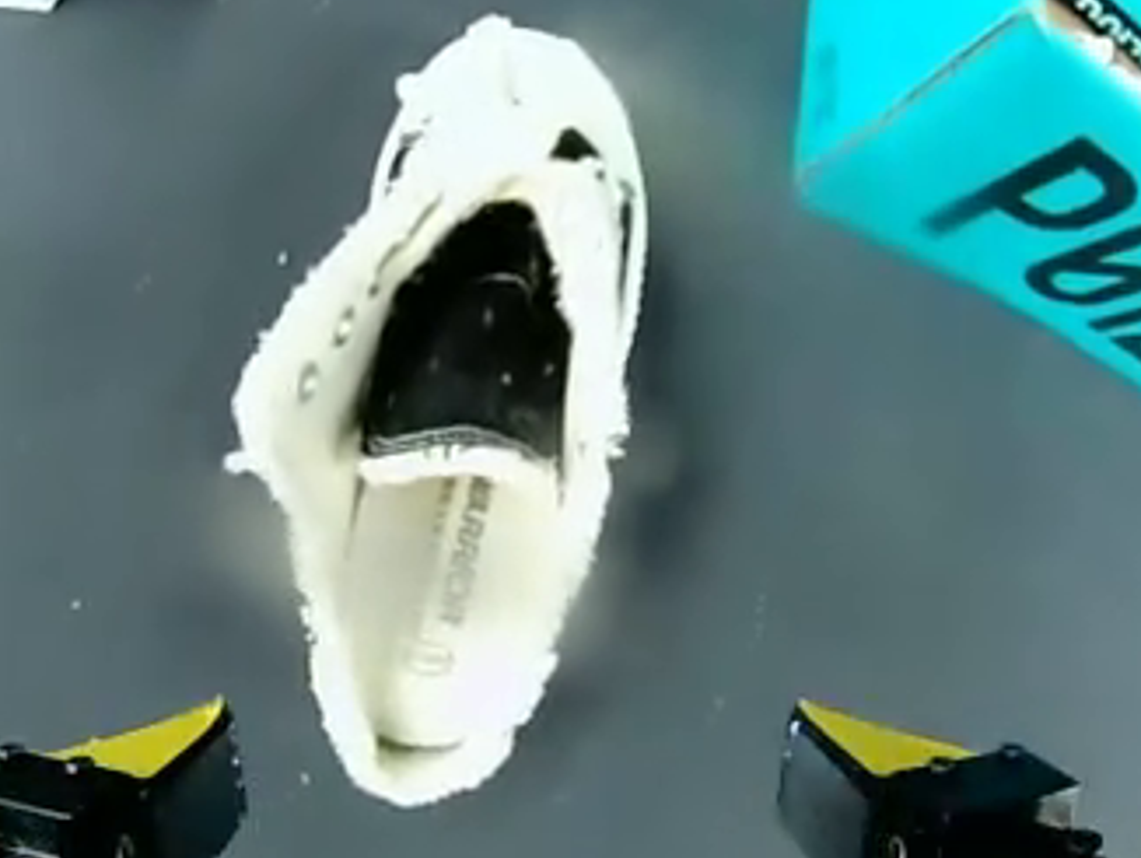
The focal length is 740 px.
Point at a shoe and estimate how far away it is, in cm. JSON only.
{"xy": [432, 414], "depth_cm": 18.8}
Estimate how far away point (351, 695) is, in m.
0.211
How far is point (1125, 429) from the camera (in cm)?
31.8
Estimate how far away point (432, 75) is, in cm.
23.3
